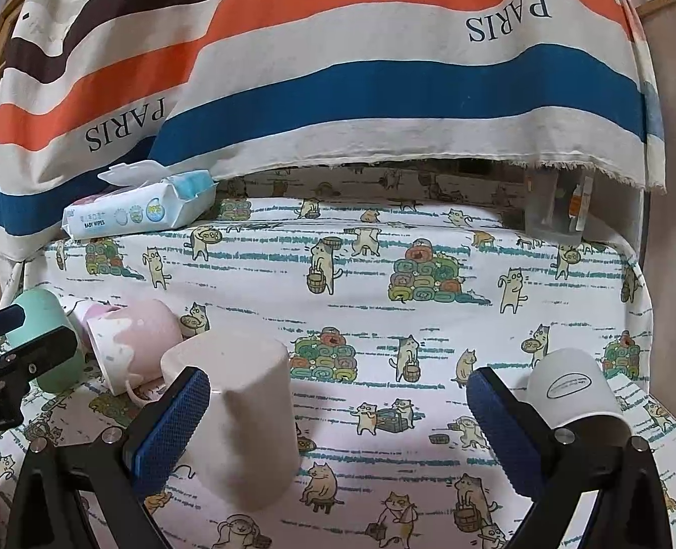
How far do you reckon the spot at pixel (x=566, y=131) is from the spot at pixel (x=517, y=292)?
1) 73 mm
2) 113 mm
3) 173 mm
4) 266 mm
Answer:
3)
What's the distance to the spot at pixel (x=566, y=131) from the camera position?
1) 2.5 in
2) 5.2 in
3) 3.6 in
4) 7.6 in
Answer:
4)
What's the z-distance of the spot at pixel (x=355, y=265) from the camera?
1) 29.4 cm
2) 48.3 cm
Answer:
1)
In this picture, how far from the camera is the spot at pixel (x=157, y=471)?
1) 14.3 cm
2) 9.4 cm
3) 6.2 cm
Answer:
3)
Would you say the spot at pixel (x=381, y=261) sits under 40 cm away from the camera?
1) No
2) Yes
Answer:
2)
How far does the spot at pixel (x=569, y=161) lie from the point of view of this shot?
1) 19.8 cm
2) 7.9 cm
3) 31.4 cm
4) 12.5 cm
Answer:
1)
